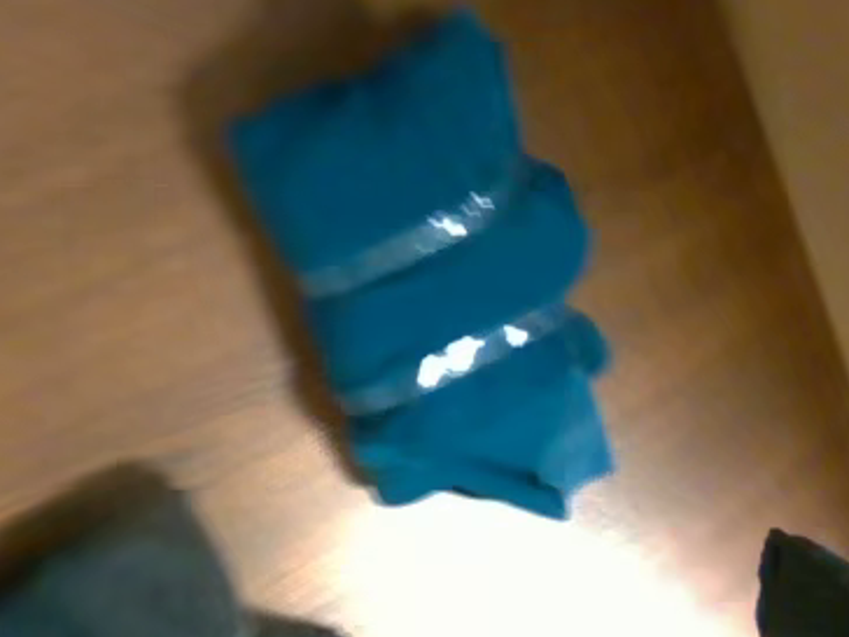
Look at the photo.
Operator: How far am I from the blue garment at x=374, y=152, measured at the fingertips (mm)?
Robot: Around 241 mm, I'd say.
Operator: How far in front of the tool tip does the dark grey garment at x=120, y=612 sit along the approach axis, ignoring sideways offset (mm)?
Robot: Estimated 164 mm.
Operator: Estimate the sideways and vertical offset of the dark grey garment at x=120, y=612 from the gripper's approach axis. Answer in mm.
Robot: Move the gripper 91 mm to the left and 177 mm down.
